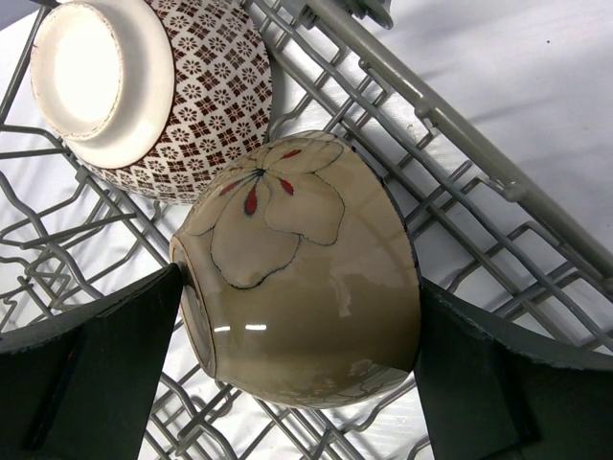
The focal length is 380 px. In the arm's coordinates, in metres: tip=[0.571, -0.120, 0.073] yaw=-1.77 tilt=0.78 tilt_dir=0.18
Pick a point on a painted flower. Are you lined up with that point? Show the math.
Painted flower: at (257, 235)
Where the gripper would land, going straight down: (290, 276)
Error right in the image: about 0.004 m
Error up in the image: about 0.023 m
Image right, in the arm's axes = (cos(yaw), sin(yaw)) = (cos(-1.77), sin(-1.77)) = (-0.198, -0.980)
Image up, in the arm's axes = (-sin(yaw), cos(yaw)) = (0.980, -0.198)
Move = error right * image right + error up * image up = 0.004 * (-0.198, -0.980) + 0.023 * (0.980, -0.198) = (0.022, -0.008) m
Target = tip + move = (0.571, -0.120) + (0.022, -0.008) = (0.593, -0.128) m
Length of the move = sqrt(0.022^2 + (-0.008)^2) = 0.023 m
Lined up (within 0.02 m)? 0.023 >= 0.02, so no
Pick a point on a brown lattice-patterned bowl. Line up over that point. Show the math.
Brown lattice-patterned bowl: at (196, 101)
Where the gripper would land, going straight down: (290, 276)
Error right in the image: about -0.045 m
Error up in the image: about 0.071 m
Image right, in the arm's axes = (cos(yaw), sin(yaw)) = (cos(-1.77), sin(-1.77)) = (-0.198, -0.980)
Image up, in the arm's axes = (-sin(yaw), cos(yaw)) = (0.980, -0.198)
Move = error right * image right + error up * image up = -0.045 * (-0.198, -0.980) + 0.071 * (0.980, -0.198) = (0.078, 0.030) m
Target = tip + move = (0.571, -0.120) + (0.078, 0.030) = (0.649, -0.090) m
Length of the move = sqrt(0.078^2 + 0.030^2) = 0.084 m
Lined up to begin with (within 0.02 m)? 0.084 >= 0.02, so no
